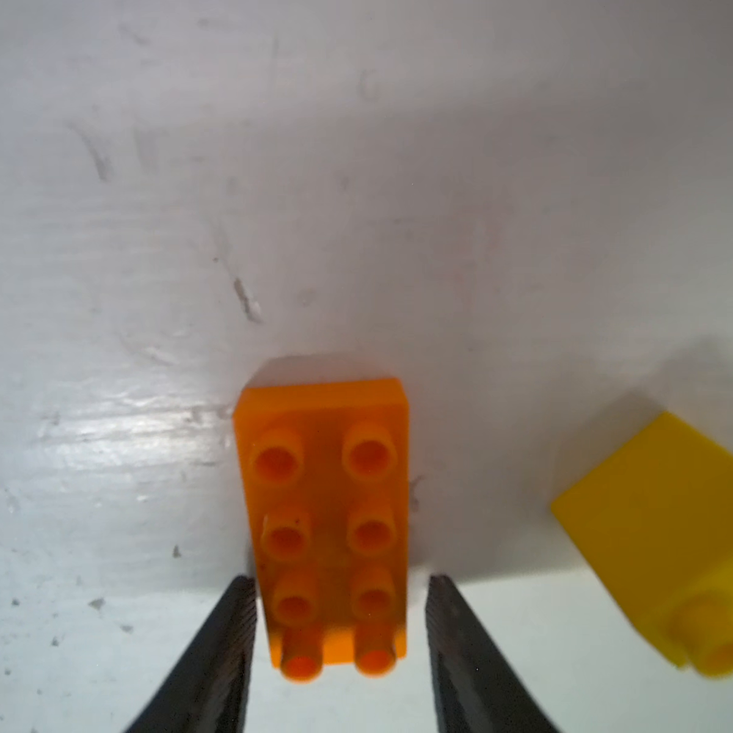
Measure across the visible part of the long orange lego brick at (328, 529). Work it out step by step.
True span ≈ 6.0 cm
Endpoints: (318, 383), (339, 664)
Span in pixels = √((339 − 318)² + (664 − 383)²) = 282 px
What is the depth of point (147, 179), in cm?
6.7
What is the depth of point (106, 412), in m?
0.08
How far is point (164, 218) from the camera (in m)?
0.07
